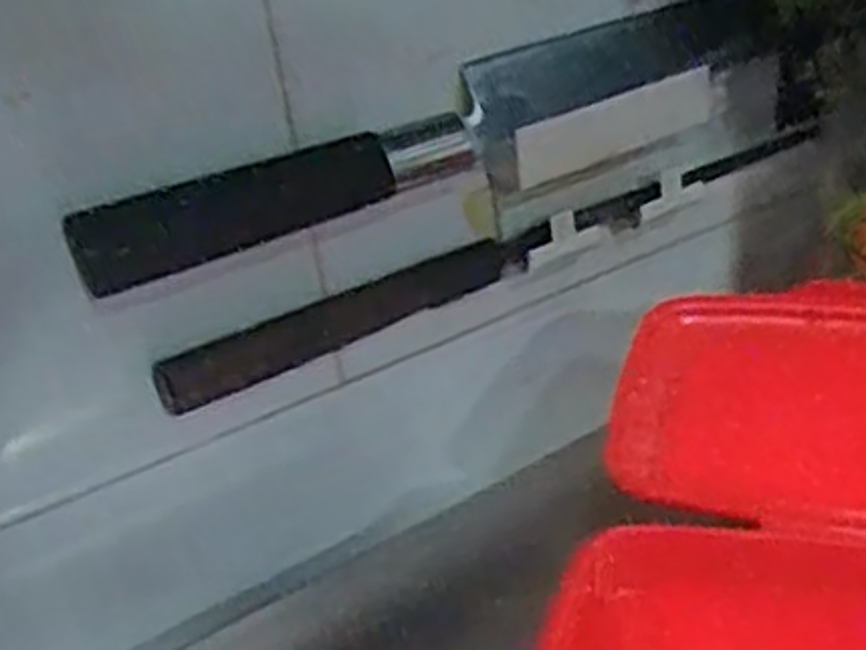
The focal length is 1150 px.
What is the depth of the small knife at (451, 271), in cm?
47.5
